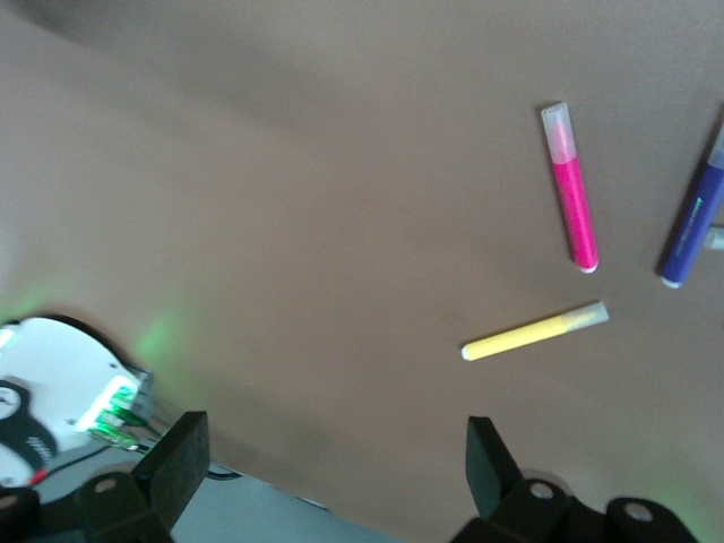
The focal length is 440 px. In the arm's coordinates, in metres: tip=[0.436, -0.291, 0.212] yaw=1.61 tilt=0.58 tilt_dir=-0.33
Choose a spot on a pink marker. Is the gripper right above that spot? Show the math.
Pink marker: at (557, 121)
Going straight down, the gripper lands at: (413, 196)
Error right in the picture ≈ 0.090 m
Error up in the picture ≈ 0.064 m
Picture right, in the arm's axes = (cos(yaw), sin(yaw)) = (cos(1.61), sin(1.61)) = (-0.039, 0.999)
Picture up, in the arm's axes = (-sin(yaw), cos(yaw)) = (-0.999, -0.039)
Move = error right * picture right + error up * picture up = 0.090 * (-0.039, 0.999) + 0.064 * (-0.999, -0.039) = (-0.067, 0.087) m
New position = tip + move = (0.436, -0.291) + (-0.067, 0.087) = (0.369, -0.204) m
Length of the move = sqrt((-0.067)^2 + 0.087^2) = 0.110 m
Lined up (within 0.02 m)? 0.110 >= 0.02, so no
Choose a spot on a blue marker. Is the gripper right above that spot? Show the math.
Blue marker: at (707, 198)
Going straight down, the gripper lands at: (413, 196)
Error right in the picture ≈ 0.191 m
Error up in the picture ≈ 0.020 m
Picture right, in the arm's axes = (cos(yaw), sin(yaw)) = (cos(1.61), sin(1.61)) = (-0.039, 0.999)
Picture up, in the arm's axes = (-sin(yaw), cos(yaw)) = (-0.999, -0.039)
Move = error right * picture right + error up * picture up = 0.191 * (-0.039, 0.999) + 0.020 * (-0.999, -0.039) = (-0.027, 0.190) m
New position = tip + move = (0.436, -0.291) + (-0.027, 0.190) = (0.409, -0.101) m
Length of the move = sqrt((-0.027)^2 + 0.190^2) = 0.192 m
Lined up (within 0.02 m)? 0.192 >= 0.02, so no
